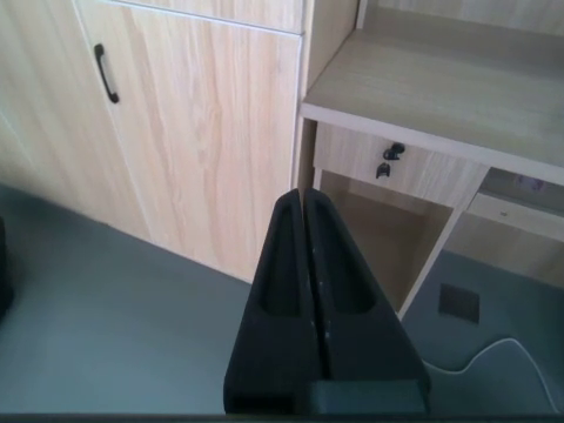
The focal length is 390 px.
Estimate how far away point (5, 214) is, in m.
1.296
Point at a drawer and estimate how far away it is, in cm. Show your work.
Position in the image: (434, 176)
Edge pixels: (317, 146), (469, 186)
Apparent size = √((469 - 317)² + (186 - 146)²) = 157 px
Real size ≈ 27.3 cm
Depth = focal length × real size / apparent size = 390 × 27.3 / 157 = 67.8 cm
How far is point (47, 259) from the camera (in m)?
1.195
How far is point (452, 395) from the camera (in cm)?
100.0
